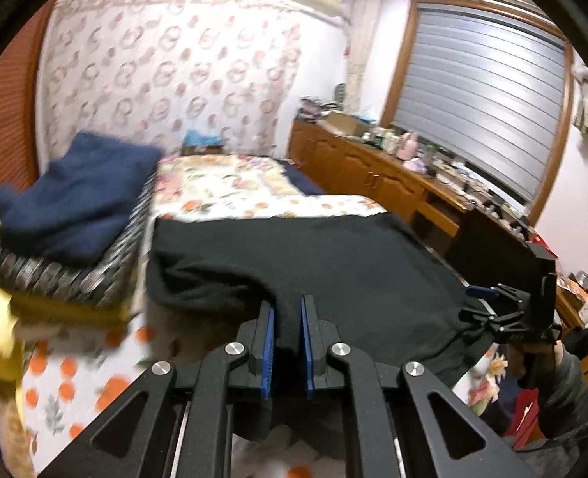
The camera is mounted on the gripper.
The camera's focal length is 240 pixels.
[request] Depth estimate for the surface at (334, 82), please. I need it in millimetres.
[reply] Around 1973 mm.
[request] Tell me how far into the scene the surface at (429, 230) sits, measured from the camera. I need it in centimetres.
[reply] Around 140.5 cm.
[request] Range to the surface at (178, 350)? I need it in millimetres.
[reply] Around 173 mm.
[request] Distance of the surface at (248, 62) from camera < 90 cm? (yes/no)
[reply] No.
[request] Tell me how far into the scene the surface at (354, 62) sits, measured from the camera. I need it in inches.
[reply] Around 64.8 in.
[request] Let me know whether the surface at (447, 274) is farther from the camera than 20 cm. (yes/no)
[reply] Yes.
